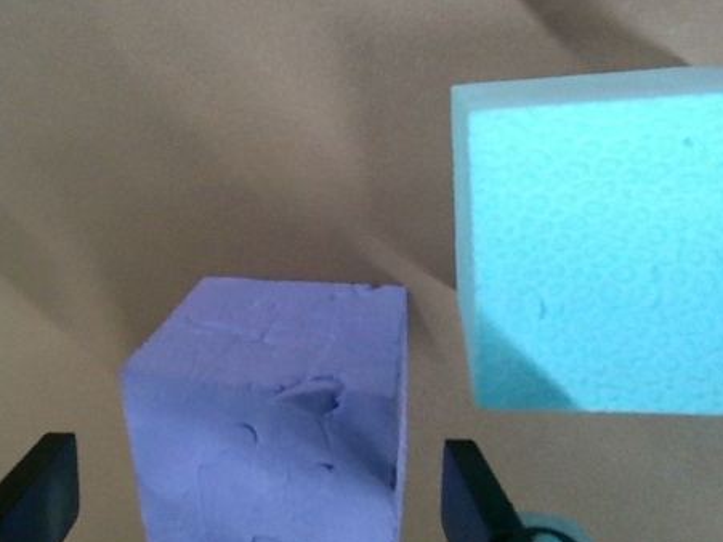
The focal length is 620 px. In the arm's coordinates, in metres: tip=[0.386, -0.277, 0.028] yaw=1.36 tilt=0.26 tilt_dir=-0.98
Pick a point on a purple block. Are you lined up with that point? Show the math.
Purple block: pixel (279, 440)
Going straight down, the gripper lands at: (261, 471)
Error right in the picture ≈ 0.011 m
Error up in the picture ≈ 0.025 m
Picture right, in the arm's axes = (cos(yaw), sin(yaw)) = (cos(1.36), sin(1.36)) = (0.209, 0.978)
Picture up, in the arm's axes = (-sin(yaw), cos(yaw)) = (-0.978, 0.209)
Move = error right × picture right + error up × picture up = 0.011 × (0.209, 0.978) + 0.025 × (-0.978, 0.209) = (-0.022, 0.016) m
Target = tip + move = (0.386, -0.277) + (-0.022, 0.016) = (0.364, -0.261) m
Length of the move = √((-0.022)² + 0.016²) = 0.027 m
Lined up (within 0.02 m)? 0.027 ≥ 0.02, so no
